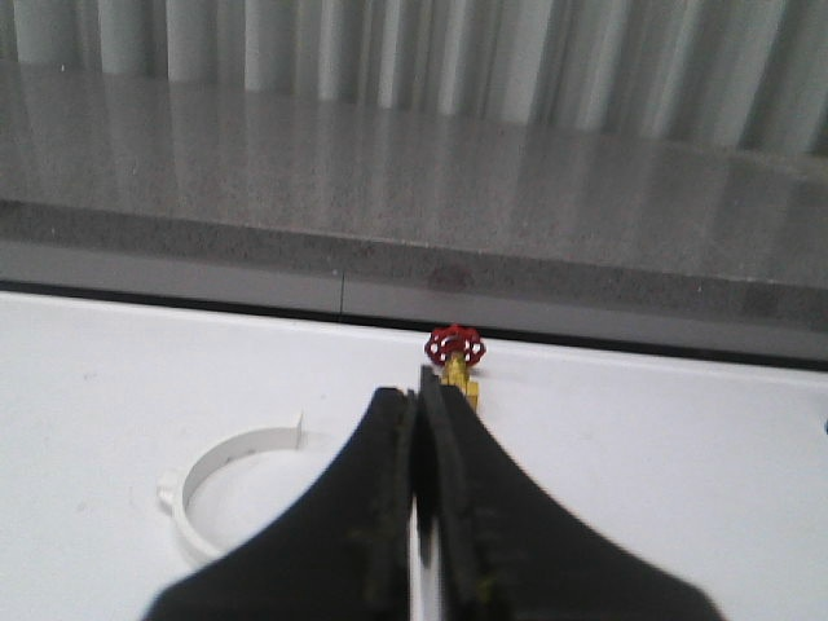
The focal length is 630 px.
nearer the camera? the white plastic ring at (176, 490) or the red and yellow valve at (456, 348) white plastic ring
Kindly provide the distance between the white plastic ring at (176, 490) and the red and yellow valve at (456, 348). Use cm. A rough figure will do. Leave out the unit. 25
